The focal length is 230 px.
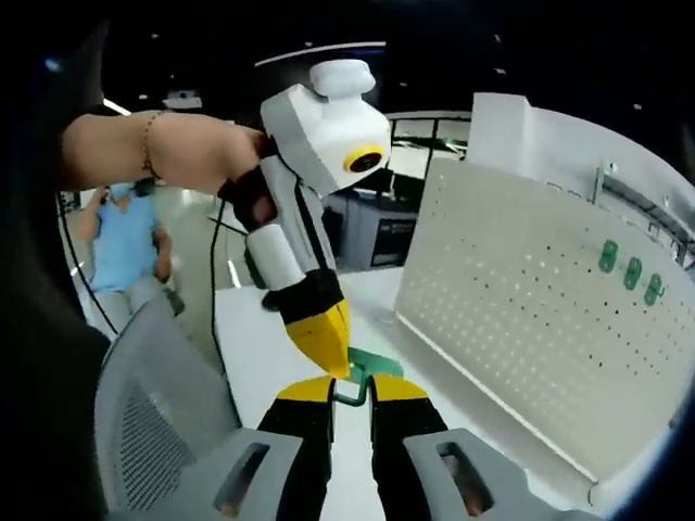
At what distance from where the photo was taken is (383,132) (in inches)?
4.67

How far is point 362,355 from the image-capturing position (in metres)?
0.133

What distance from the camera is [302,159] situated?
0.365 feet

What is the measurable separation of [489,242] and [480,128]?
2725 mm

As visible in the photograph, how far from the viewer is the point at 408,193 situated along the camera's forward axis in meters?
3.662

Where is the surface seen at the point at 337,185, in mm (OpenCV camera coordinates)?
(-10, -58, 152)

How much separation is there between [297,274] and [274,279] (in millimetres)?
11

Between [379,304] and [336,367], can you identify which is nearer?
[336,367]

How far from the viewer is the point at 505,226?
306 millimetres

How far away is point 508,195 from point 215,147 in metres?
0.383

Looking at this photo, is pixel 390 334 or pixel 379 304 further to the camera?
pixel 379 304

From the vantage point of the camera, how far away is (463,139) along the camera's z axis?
293.4 centimetres

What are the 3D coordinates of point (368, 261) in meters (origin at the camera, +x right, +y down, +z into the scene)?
(0.179, -0.082, 2.416)

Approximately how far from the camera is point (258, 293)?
52.2 centimetres

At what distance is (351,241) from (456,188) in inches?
87.89

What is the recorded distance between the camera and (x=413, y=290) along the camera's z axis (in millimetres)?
492

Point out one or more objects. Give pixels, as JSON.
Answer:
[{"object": "seated person", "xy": [122, 244]}]

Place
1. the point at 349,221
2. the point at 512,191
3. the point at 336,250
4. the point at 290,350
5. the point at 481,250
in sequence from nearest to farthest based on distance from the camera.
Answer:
the point at 512,191 < the point at 481,250 < the point at 290,350 < the point at 349,221 < the point at 336,250
